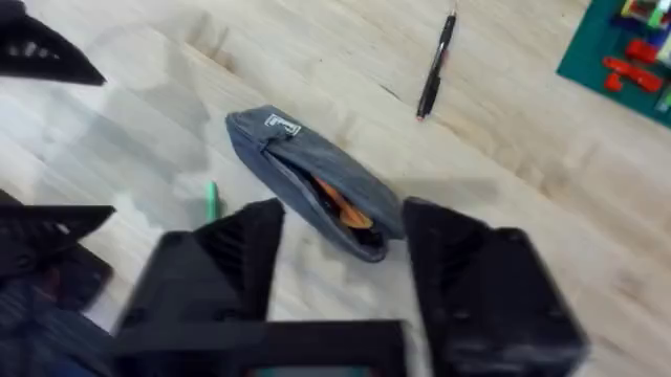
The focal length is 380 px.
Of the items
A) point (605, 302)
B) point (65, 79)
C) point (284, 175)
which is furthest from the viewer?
point (605, 302)

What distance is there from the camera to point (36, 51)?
0.854ft

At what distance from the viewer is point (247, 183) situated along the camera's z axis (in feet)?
1.569

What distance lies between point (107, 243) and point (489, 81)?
516 mm

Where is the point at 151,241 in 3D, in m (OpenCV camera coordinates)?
(-0.237, 0.074, 0.483)

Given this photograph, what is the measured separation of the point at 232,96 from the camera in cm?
48.0

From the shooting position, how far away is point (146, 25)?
48.7 centimetres

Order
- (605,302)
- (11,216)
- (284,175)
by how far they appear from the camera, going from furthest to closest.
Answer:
(605,302)
(284,175)
(11,216)

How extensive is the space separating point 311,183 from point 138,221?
24.1 cm

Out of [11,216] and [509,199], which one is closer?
[11,216]

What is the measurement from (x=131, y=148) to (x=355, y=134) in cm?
28.3

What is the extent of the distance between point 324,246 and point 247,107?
0.198 meters

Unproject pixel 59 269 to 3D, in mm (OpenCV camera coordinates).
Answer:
(-347, 107, 473)

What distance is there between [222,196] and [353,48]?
0.246 meters

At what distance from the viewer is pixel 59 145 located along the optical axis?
48.7 cm

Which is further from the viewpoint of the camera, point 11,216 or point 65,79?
point 65,79

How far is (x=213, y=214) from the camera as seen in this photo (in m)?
0.472

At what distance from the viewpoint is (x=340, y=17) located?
47.7cm

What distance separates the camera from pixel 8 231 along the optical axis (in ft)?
0.755

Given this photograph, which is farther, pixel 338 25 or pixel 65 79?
pixel 338 25

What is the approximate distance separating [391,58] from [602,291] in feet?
1.253

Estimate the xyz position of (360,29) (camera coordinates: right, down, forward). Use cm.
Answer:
(2.5, -19.1, 47.6)

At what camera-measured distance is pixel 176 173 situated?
481 mm
